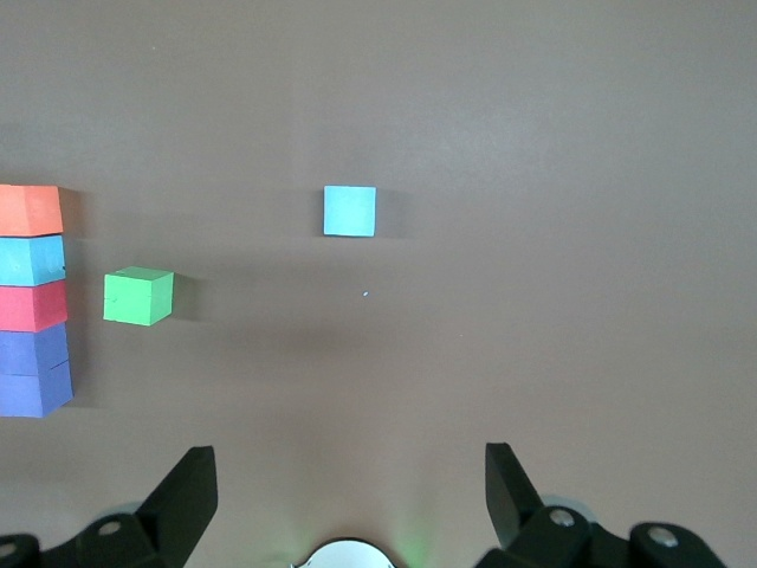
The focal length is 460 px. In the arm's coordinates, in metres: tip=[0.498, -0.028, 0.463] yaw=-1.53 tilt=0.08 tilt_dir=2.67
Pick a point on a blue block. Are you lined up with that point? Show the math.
Blue block: at (348, 206)
Going straight down, the gripper lands at: (383, 266)
Error right in the image ≈ -0.040 m
Error up in the image ≈ 0.082 m
Image right, in the arm's axes = (cos(yaw), sin(yaw)) = (cos(-1.53), sin(-1.53)) = (0.041, -0.999)
Image up, in the arm's axes = (-sin(yaw), cos(yaw)) = (0.999, 0.041)
Move = error right × image right + error up × image up = -0.040 × (0.041, -0.999) + 0.082 × (0.999, 0.041) = (0.080, 0.043) m
Target = tip + move = (0.498, -0.028) + (0.080, 0.043) = (0.578, 0.015) m
Length of the move = √(0.080² + 0.043²) = 0.091 m
Lined up (within 0.02 m)? 0.091 ≥ 0.02, so no
